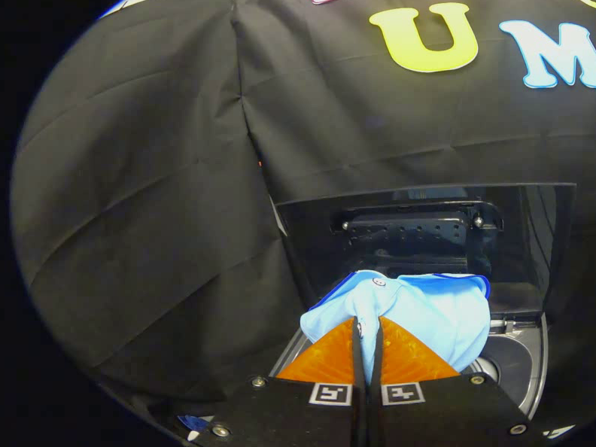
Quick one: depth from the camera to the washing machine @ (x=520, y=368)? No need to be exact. 0.14 meters
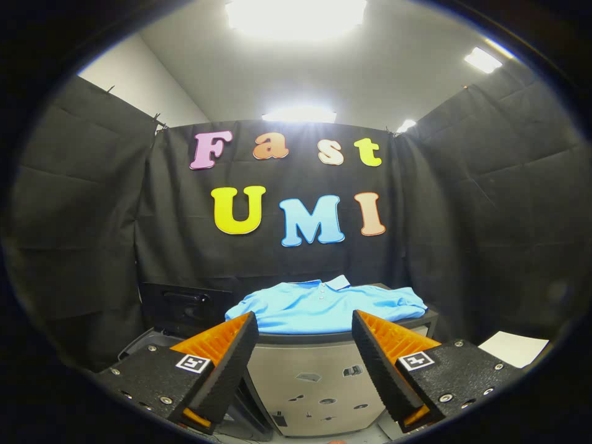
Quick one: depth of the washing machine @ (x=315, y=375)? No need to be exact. 0.28 meters
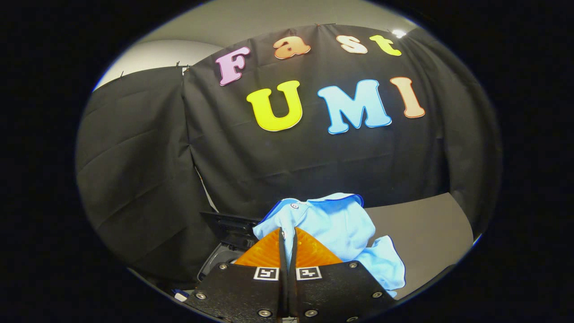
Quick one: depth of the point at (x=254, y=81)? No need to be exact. 0.73 meters
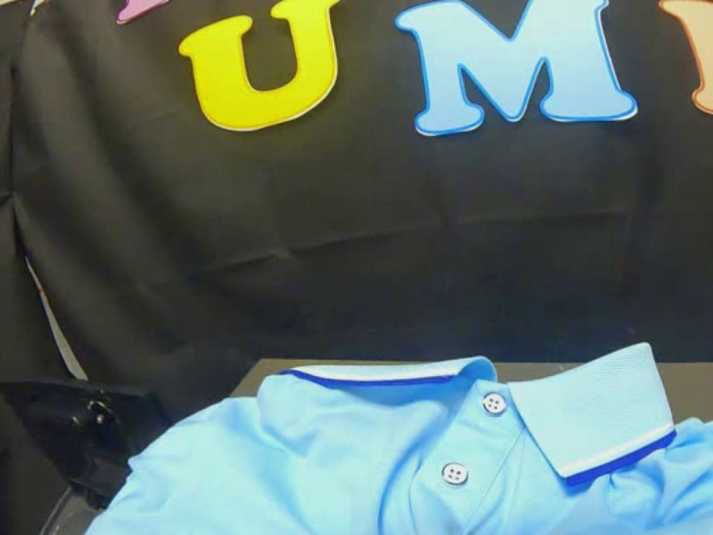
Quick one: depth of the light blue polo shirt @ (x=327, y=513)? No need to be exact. 0.14 meters
